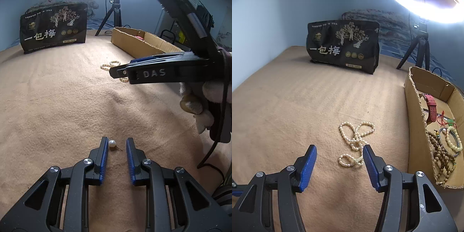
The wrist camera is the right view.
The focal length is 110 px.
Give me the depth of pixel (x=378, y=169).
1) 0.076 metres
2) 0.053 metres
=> 1
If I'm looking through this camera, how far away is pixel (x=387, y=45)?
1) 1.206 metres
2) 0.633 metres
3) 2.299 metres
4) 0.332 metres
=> 2
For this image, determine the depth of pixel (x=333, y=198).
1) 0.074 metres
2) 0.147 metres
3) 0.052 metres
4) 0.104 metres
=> 4
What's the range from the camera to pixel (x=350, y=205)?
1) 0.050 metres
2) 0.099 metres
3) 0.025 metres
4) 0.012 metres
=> 2
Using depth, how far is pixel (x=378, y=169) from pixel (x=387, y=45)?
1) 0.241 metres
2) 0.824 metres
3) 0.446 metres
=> 2
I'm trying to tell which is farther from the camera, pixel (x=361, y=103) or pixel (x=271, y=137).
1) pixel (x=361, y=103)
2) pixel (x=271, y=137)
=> 1
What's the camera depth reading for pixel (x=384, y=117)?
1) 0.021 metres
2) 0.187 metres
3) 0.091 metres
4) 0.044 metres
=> 2
